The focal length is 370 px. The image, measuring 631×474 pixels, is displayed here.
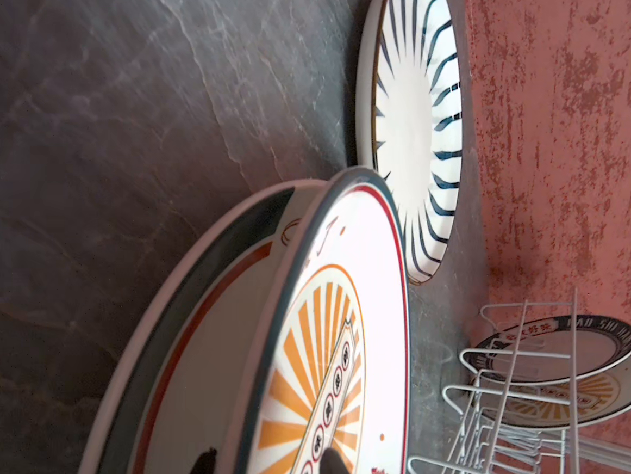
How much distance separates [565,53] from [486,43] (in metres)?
0.081

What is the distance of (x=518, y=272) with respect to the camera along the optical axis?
665 millimetres

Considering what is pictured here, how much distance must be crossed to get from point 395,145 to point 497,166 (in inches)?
14.66

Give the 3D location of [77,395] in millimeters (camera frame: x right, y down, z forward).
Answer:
(-64, 40, 89)

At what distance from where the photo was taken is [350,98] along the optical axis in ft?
0.719

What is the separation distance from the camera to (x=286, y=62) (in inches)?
6.53

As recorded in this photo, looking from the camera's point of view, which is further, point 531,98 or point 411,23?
point 531,98

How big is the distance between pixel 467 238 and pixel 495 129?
147 mm

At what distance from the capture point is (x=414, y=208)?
0.972 feet

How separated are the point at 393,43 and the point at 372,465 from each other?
23.5 centimetres

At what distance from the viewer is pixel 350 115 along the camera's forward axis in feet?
0.722

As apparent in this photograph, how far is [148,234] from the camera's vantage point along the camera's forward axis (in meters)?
0.107

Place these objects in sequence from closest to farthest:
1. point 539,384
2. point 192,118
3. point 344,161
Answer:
point 192,118, point 344,161, point 539,384

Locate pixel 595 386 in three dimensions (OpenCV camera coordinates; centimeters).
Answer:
(31.6, 16.3, 45.7)

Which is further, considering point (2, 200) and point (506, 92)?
point (506, 92)

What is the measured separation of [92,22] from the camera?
0.306 ft

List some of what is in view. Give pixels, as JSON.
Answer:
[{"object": "lettered plate", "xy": [544, 367]}]

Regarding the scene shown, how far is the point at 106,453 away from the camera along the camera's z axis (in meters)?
0.067
